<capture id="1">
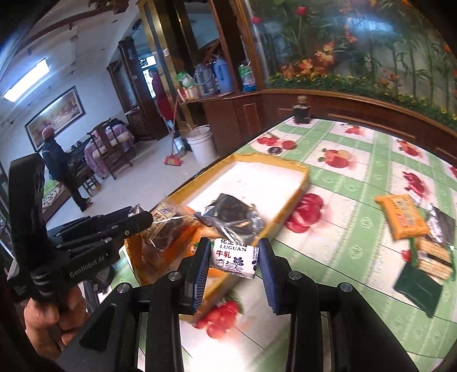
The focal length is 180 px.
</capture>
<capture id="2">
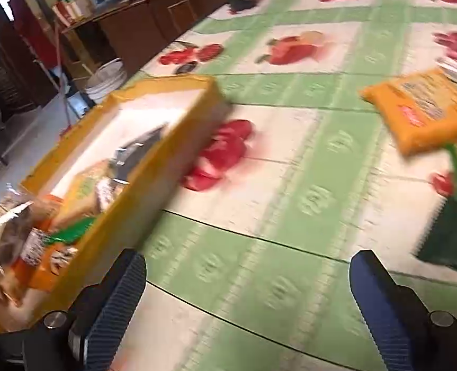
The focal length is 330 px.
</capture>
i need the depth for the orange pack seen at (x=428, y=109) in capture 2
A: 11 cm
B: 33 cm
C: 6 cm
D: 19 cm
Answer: D
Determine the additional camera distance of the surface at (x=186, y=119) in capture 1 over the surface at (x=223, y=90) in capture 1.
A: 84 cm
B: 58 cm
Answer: B
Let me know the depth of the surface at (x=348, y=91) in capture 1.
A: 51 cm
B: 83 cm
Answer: B
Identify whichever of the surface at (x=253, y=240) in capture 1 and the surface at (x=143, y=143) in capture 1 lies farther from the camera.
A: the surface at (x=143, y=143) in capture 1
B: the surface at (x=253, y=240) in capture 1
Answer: A
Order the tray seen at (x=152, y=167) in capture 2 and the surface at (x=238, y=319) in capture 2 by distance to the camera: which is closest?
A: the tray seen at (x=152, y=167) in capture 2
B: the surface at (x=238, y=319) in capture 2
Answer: B
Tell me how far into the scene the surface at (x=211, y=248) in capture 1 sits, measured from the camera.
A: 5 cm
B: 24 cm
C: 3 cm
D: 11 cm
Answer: D
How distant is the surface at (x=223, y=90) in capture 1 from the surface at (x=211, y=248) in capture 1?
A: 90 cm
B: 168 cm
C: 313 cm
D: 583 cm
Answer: B
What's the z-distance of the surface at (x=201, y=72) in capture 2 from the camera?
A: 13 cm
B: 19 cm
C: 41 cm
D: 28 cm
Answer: C
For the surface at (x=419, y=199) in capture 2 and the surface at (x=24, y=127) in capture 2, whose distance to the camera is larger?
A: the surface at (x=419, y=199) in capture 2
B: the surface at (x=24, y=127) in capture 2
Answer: B
